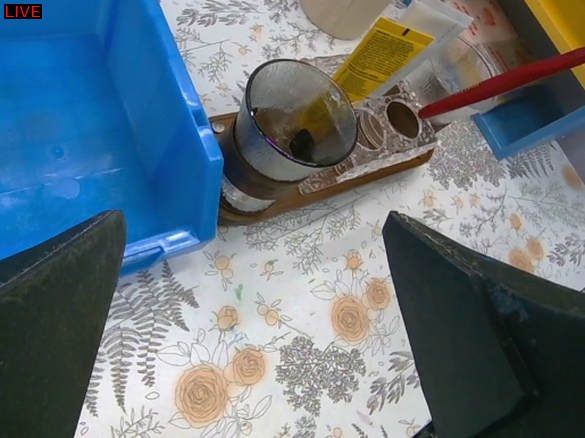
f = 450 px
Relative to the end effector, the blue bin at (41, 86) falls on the left.
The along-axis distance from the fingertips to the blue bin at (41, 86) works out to 20 centimeters.
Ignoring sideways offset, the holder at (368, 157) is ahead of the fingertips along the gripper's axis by 15 centimeters.
